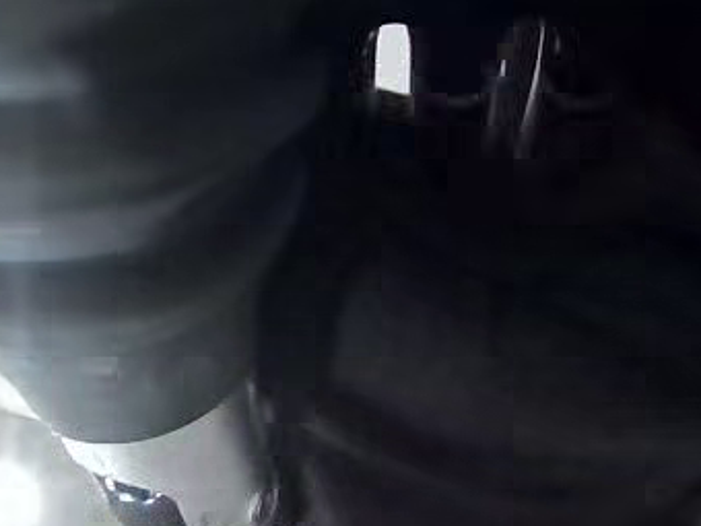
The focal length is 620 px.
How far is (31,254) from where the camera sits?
0.114 metres

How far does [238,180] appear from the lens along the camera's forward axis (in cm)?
9.8

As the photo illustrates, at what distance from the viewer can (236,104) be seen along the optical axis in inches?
3.91

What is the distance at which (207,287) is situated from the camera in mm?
97

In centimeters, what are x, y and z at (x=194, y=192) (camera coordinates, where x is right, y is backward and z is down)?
(-2.7, -11.2, -1.2)

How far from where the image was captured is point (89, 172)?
111 millimetres

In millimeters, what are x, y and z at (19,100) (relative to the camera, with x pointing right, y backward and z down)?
(-50, -99, -24)

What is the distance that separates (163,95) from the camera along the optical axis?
110 mm

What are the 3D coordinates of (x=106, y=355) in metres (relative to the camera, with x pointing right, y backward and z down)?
(-0.043, -0.109, 0.016)

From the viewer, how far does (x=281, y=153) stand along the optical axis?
105mm

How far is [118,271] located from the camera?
0.322ft

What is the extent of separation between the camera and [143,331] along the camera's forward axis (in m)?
0.099
